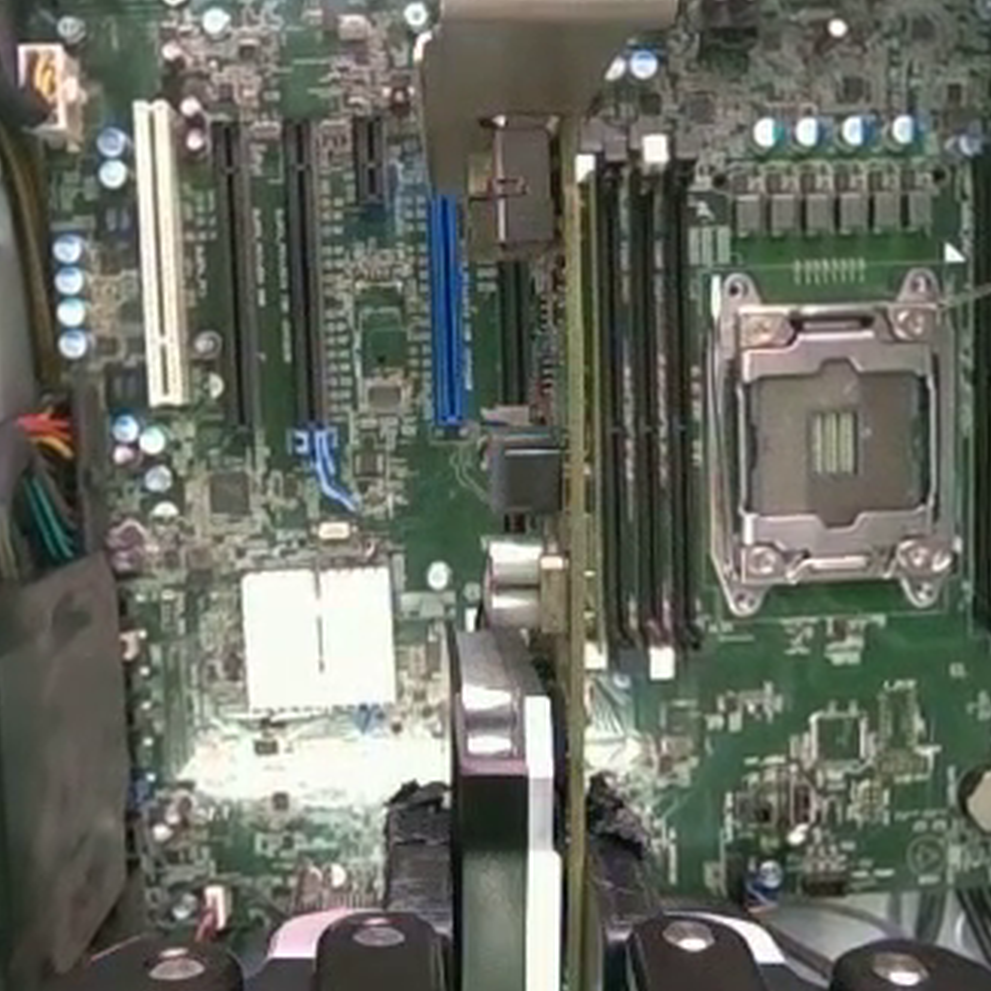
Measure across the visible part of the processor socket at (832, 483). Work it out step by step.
Real size ~ 8.4 cm
Opposite edges: (832, 305), (832, 582)
Size in pixels = 582 - 305 = 277 px
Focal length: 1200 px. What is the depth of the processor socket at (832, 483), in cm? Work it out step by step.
Distance = focal length * real size / size in pixels = 1200 * 8.4 / 277 = 36.4 cm
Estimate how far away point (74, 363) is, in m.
0.35
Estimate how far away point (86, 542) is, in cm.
33.4
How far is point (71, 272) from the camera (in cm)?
34.6
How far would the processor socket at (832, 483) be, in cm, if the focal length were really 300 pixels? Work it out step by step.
Distance = focal length * real size / size in pixels = 300 * 8.4 / 277 = 9.1 cm
